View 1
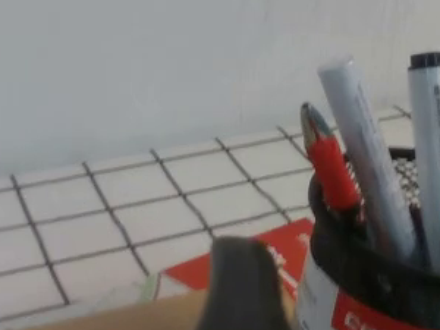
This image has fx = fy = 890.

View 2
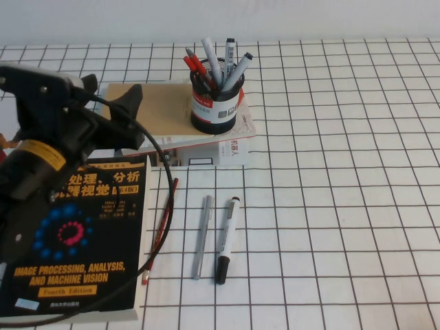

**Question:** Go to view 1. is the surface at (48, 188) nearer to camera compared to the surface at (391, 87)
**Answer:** yes

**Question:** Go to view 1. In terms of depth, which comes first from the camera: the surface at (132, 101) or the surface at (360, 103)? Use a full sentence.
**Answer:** Weighing the surface at (132, 101) against the surface at (360, 103) for camera distance, the nearer is the surface at (360, 103).

